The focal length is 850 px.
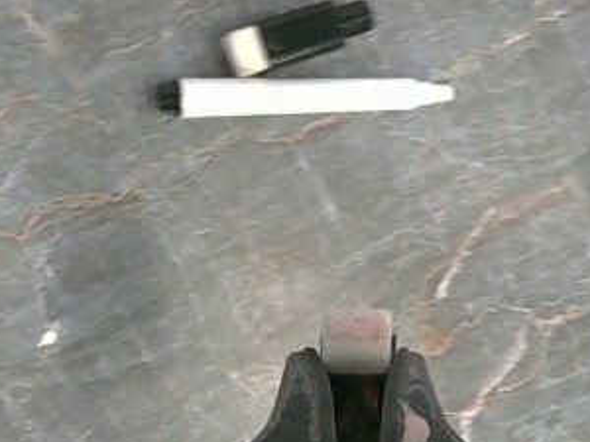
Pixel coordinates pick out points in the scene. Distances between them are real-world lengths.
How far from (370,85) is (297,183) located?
34mm

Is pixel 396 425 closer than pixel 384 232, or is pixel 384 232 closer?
pixel 396 425

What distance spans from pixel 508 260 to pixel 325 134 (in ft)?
0.228

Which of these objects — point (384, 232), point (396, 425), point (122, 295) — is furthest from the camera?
point (384, 232)

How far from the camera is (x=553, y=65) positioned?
0.260 meters

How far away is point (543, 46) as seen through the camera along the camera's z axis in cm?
25.9

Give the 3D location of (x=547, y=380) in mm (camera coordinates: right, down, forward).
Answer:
(80, 50, 260)

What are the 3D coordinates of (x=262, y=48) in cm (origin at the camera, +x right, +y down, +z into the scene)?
(-0.8, -4.4, 22.0)

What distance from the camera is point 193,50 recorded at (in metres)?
0.226

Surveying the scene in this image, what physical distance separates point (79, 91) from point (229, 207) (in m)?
0.047

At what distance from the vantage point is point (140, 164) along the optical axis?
8.75 inches

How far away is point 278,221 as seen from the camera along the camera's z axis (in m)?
0.233

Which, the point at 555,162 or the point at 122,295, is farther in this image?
the point at 555,162

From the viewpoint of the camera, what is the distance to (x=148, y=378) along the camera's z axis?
22.3 cm

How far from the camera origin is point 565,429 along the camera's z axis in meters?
0.263

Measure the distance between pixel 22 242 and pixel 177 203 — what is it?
0.128 ft

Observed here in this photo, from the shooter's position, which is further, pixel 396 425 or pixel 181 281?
pixel 181 281

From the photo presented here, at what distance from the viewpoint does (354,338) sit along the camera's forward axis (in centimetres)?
13.4

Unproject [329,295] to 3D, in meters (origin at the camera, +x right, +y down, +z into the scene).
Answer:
(0.010, 0.021, 0.238)

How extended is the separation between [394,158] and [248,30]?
0.056 meters

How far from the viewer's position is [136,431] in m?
0.222

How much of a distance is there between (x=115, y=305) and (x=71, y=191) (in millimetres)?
30

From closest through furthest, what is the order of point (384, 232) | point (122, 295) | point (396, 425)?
point (396, 425)
point (122, 295)
point (384, 232)
